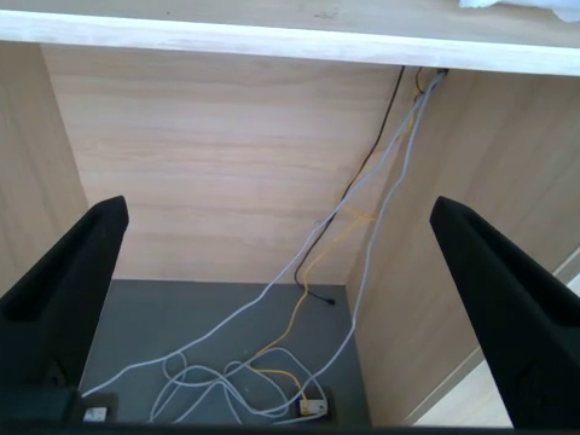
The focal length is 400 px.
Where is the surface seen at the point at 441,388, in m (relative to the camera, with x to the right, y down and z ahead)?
(0.262, 0.299, 0.733)

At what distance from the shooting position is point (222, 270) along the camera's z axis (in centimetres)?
116.6

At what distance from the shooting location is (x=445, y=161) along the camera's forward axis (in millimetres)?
744

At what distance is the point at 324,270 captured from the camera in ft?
3.910

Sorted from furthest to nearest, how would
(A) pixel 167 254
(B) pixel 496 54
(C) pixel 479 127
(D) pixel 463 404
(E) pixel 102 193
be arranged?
1. (A) pixel 167 254
2. (E) pixel 102 193
3. (D) pixel 463 404
4. (C) pixel 479 127
5. (B) pixel 496 54

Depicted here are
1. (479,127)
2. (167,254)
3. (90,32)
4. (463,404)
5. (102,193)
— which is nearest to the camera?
(90,32)

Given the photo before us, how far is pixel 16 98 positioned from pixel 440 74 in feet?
2.405

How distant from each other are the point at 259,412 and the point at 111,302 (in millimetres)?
512

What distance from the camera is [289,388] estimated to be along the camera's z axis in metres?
1.031

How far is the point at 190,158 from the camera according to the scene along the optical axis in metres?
0.893

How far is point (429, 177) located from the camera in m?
0.792

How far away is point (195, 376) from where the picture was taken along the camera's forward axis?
1.016 metres

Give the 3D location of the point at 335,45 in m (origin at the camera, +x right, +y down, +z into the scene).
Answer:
(0.027, -0.104, 0.253)

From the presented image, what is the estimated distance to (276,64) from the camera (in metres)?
0.782

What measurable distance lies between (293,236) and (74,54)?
2.118ft

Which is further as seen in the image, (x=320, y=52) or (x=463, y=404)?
(x=463, y=404)

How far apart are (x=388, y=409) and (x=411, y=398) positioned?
0.123 meters

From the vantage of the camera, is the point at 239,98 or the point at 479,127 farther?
the point at 239,98

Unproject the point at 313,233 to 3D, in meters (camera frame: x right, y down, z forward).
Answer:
(0.061, 0.046, 1.088)

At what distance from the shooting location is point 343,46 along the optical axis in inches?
9.99

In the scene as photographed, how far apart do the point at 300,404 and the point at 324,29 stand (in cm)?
95.4

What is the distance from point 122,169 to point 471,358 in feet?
2.529

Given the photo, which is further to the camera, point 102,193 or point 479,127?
point 102,193
